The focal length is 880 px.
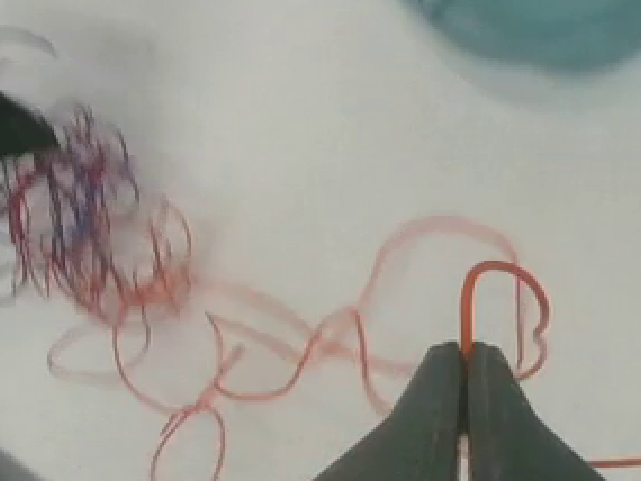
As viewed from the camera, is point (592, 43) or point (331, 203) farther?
point (331, 203)

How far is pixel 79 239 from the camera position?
602 mm

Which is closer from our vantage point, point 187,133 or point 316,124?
point 316,124

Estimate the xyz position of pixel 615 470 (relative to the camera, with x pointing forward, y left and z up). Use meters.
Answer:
(0.409, -0.143, -0.113)

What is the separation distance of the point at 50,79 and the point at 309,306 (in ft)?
0.925

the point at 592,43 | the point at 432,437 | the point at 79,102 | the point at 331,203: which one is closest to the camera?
the point at 432,437

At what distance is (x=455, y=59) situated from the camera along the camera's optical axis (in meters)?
0.526

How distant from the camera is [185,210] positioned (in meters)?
0.574

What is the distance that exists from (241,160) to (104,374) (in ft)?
0.509

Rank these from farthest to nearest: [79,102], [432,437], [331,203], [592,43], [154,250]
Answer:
[79,102] → [154,250] → [331,203] → [592,43] → [432,437]

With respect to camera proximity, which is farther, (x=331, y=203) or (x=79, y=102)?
(x=79, y=102)

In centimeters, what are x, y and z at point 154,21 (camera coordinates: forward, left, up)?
(64.1, 11.2, 15.2)

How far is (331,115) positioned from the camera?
551mm

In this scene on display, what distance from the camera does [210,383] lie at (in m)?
0.525

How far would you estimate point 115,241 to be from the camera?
58.9cm

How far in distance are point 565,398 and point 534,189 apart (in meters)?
0.118

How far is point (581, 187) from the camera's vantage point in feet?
1.524

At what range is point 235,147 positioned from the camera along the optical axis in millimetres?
574

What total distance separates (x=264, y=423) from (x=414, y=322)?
103 mm

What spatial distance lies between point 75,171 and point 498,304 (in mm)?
312

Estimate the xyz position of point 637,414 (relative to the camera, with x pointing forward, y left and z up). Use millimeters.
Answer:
(413, -156, -86)

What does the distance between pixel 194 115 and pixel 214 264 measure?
0.353ft

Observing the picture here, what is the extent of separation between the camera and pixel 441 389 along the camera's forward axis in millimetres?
117
